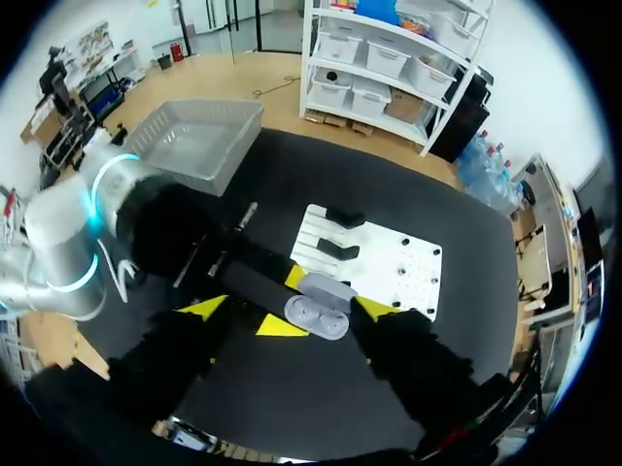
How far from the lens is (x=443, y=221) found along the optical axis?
386 mm

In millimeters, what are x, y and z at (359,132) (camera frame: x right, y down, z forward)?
(522, -813, 1590)

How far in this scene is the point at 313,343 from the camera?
28.9cm

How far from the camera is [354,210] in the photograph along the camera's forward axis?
1.272 feet

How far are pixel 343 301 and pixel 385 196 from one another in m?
0.332

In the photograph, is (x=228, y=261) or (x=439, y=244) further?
(x=439, y=244)

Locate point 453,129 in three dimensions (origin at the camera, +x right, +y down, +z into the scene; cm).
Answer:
(129.6, -81.4, 121.1)

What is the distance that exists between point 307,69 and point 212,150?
1263 mm

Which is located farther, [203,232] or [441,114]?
[441,114]

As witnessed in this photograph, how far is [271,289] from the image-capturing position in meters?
0.155

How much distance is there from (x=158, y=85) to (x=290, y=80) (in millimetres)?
2107

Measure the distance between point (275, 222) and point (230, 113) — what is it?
1.041 ft

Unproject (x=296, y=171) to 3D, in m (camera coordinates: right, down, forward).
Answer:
(-0.003, -0.116, 0.421)

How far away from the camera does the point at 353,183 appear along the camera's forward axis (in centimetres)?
41.4

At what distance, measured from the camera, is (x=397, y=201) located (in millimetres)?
402

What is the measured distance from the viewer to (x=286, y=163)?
429mm

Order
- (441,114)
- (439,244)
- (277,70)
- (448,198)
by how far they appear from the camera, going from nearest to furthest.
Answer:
(439,244) → (448,198) → (441,114) → (277,70)

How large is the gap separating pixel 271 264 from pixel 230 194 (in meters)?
0.274

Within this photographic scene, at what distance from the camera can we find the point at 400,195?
0.409m

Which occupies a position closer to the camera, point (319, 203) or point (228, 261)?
point (228, 261)

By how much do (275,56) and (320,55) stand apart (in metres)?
1.874

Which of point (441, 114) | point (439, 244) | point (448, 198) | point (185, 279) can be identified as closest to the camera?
point (185, 279)

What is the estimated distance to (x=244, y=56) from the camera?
7.604 ft
